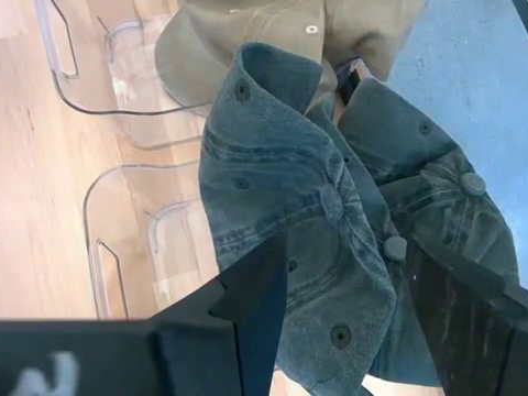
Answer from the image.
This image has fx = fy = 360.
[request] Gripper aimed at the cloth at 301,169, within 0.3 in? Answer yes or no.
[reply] no
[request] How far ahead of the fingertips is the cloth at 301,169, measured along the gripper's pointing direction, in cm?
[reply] 5.9 cm
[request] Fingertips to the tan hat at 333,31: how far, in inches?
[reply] 8.7 in
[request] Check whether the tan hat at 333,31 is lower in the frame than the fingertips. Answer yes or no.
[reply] no
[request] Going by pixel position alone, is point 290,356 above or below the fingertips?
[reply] below
